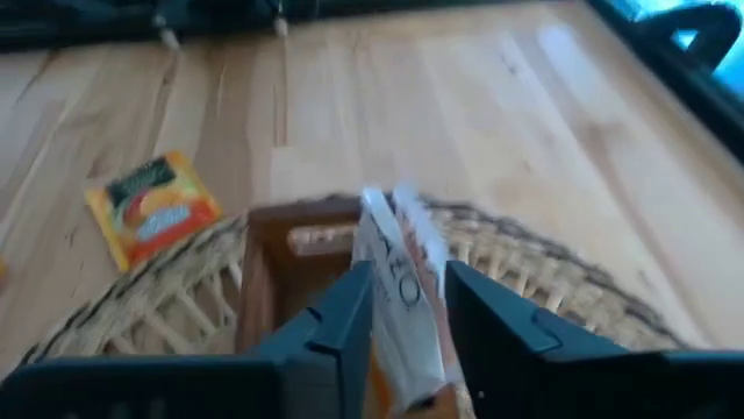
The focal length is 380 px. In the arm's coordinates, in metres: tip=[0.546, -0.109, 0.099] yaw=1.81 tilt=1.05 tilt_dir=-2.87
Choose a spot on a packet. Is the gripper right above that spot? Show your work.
Packet: at (401, 304)
Where the gripper would land: (414, 301)
Error right in the picture ≈ -0.005 m
Error up in the picture ≈ 0.001 m
Picture right, in the arm's axes = (cos(yaw), sin(yaw)) = (cos(1.81), sin(1.81)) = (-0.237, 0.972)
Picture up, in the arm's axes = (-sin(yaw), cos(yaw)) = (-0.972, -0.237)
Move = error right × picture right + error up × picture up = -0.005 × (-0.237, 0.972) + 0.001 × (-0.972, -0.237) = (0.000, -0.005) m
Goal = tip + move = (0.546, -0.109) + (0.000, -0.005) = (0.546, -0.114) m
Length of the move = √(0.000² + (-0.005)²) = 0.005 m
Lined up (within 0.02 m)? 0.005 < 0.02, so yes
